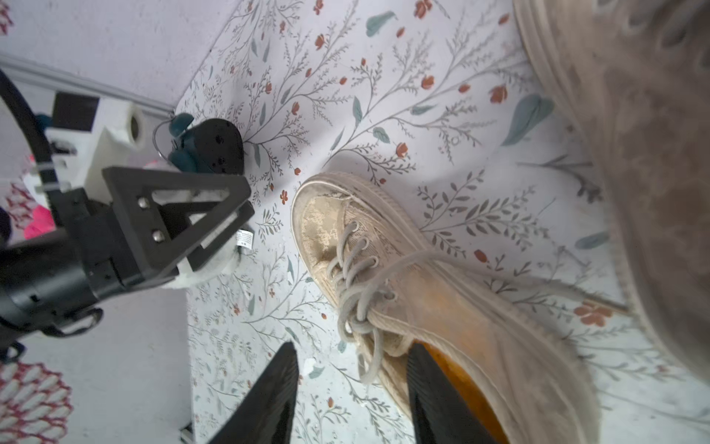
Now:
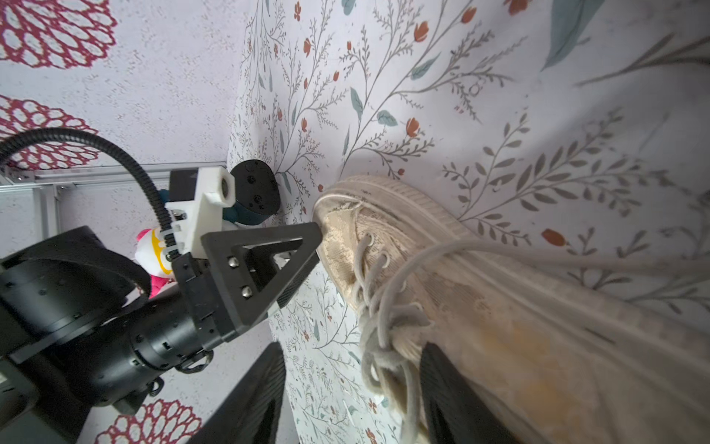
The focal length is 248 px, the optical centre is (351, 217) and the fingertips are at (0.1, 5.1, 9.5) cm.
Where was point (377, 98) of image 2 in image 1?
[377, 115]
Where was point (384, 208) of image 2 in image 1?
[372, 206]
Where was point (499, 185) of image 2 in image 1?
[455, 212]
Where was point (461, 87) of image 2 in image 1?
[446, 135]
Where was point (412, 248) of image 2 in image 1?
[391, 239]
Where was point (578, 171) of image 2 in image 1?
[505, 216]
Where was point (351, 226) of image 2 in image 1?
[340, 212]
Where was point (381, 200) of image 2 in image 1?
[369, 199]
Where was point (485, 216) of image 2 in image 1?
[440, 231]
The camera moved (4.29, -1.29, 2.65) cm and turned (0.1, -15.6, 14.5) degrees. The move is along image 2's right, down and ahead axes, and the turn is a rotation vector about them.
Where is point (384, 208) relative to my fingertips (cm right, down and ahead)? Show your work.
In image 1: (372, 206)
Lens distortion: small
Without the rotation = (372, 206) rotated by (-0.1, 15.6, -14.5) degrees = (439, 192)
Disparity in x = 439 - 384 = 55 px
Pixels from centre = 439 - 351 = 88 px
Depth = (focal length * move right - pixels from centre * move ahead) / disparity = (248 * 4.29 - 88 * 2.65) / 55 = (1063.92 - 233.2) / 55 = 830.72 / 55 = 15.1 cm
Right of the camera = (x - centre x) * depth / focal length = (384 - 351) * 15.1 / 248 = 2.0 cm
Down from the camera = (y - centre y) * depth / focal length = (208 - 217) * 15.1 / 248 = -0.5 cm
Offset = (right, down, depth) - fingertips = (2.0, -0.5, 15.1) - (0.1, 5.1, 9.5) = (1.9, -5.6, 5.6) cm
Between the fingers? no
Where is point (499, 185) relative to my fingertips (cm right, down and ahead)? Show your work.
In image 1: (455, 212)
Lens distortion: small
Without the rotation = (455, 212) rotated by (-0.1, 15.6, -14.5) degrees = (541, 172)
Disparity in x = 541 - 499 = 42 px
Pixels from centre = 541 - 351 = 190 px
Depth = (focal length * move right - pixels from centre * move ahead) / disparity = (248 * 4.29 - 190 * 2.65) / 42 = (1063.92 - 503.5) / 42 = 560.42 / 42 = 13.3 cm
Right of the camera = (x - centre x) * depth / focal length = (499 - 351) * 13.3 / 248 = 7.9 cm
Down from the camera = (y - centre y) * depth / focal length = (185 - 217) * 13.3 / 248 = -1.7 cm
Offset = (right, down, depth) - fingertips = (7.9, -1.7, 13.3) - (0.1, 5.1, 9.5) = (7.8, -6.8, 3.8) cm
Between the fingers? no
